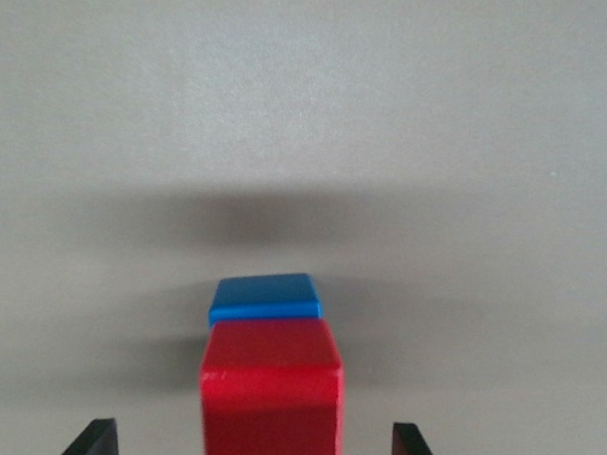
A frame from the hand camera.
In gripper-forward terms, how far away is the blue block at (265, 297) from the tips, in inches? roughly 2.3 in
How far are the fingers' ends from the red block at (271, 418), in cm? roughly 0.7 cm
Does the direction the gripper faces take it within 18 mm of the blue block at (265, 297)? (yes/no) no
